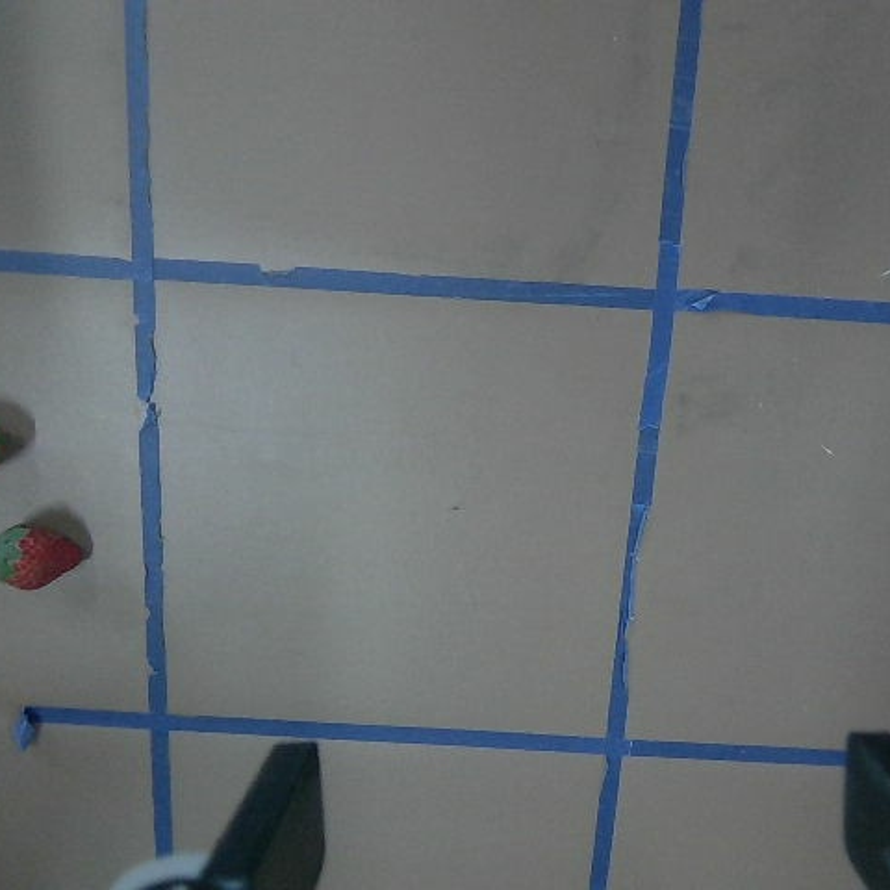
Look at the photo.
Give me the side offset to the strawberry at x=30, y=555, measured from the fingertips. No need to be exact. -> 241mm left
Give the along-axis distance from the fingertip plane to the strawberry at x=30, y=555. No need to be exact. -> 239mm
